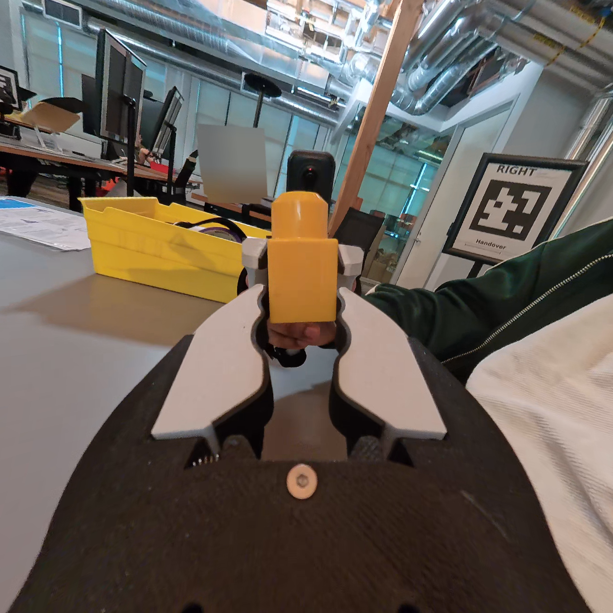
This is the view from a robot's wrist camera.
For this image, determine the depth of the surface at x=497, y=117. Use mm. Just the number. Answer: 2759
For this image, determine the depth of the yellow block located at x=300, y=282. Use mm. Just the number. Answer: 117
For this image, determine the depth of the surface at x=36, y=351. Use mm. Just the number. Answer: 220
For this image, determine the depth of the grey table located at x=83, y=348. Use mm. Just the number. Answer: 237
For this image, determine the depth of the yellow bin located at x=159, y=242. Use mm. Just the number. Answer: 354
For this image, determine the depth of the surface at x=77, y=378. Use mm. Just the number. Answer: 208
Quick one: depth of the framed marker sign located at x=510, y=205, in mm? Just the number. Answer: 763
